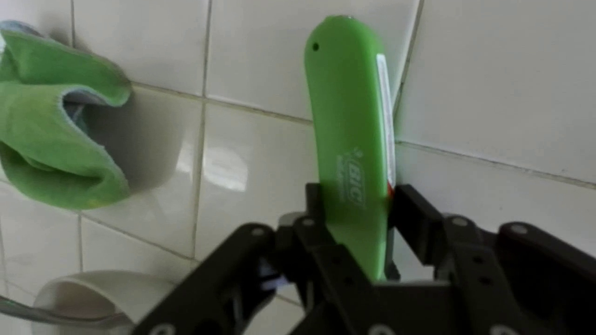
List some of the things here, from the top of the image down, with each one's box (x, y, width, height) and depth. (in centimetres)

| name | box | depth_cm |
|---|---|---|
| green cloth | [0, 21, 131, 188] | 21.4 |
| white cup | [33, 270, 142, 65] | 21.9 |
| metal spoon | [0, 296, 131, 34] | 21.4 |

